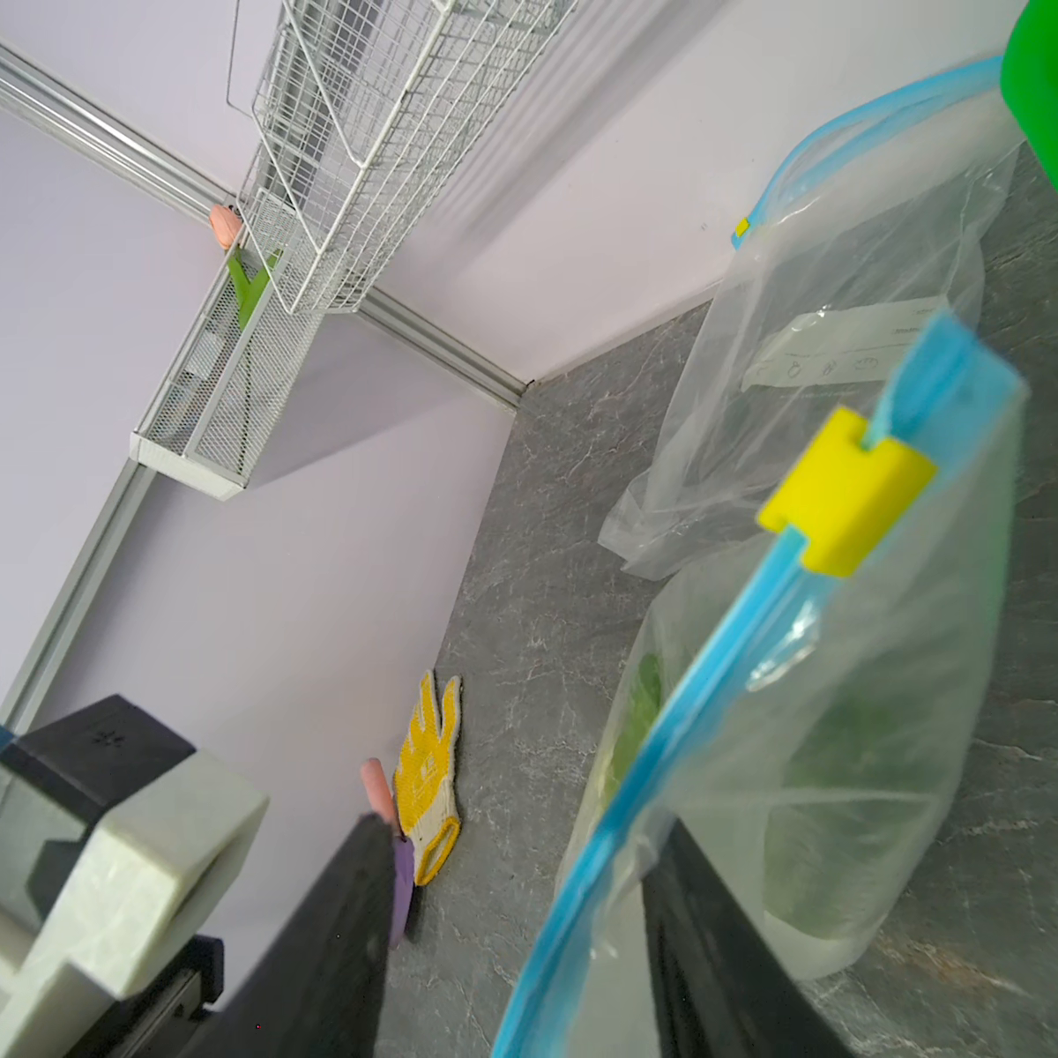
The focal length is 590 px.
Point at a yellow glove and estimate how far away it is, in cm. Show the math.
Position in the image: (428, 817)
Opposite edges: (426, 673), (426, 882)
Span in pixels = 882 - 673 = 209 px
Actual span ≈ 21.5 cm
Distance = focal length * actual span / span in pixels = 590 * 21.5 / 209 = 60.7 cm
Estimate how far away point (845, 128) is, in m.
0.403
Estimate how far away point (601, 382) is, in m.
0.646
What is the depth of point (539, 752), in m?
0.497
